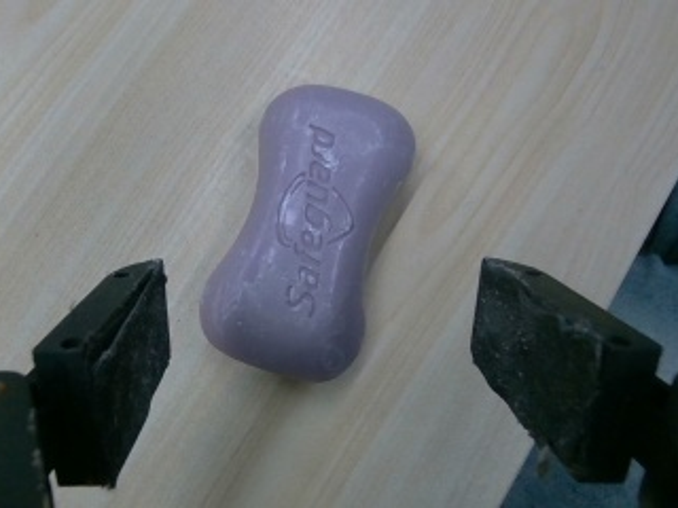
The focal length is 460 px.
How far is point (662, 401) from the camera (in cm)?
6.6
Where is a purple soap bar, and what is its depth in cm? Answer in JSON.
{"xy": [284, 291], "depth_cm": 13.2}
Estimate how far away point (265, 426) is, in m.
0.155
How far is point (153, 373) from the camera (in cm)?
9.0
